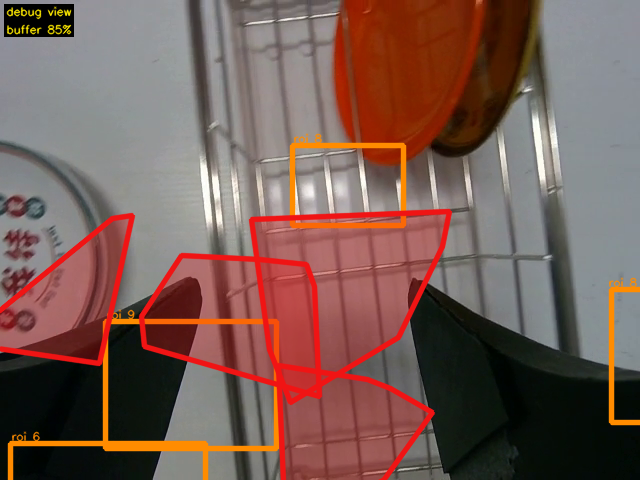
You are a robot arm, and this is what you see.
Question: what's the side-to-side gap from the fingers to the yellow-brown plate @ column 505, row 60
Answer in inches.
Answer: Right by 4.0 inches.

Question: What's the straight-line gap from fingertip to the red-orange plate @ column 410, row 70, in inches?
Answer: 6.3 inches.

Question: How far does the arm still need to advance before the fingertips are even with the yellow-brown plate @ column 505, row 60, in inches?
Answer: 4.7 inches.

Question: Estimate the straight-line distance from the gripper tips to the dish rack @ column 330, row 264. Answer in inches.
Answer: 7.0 inches.

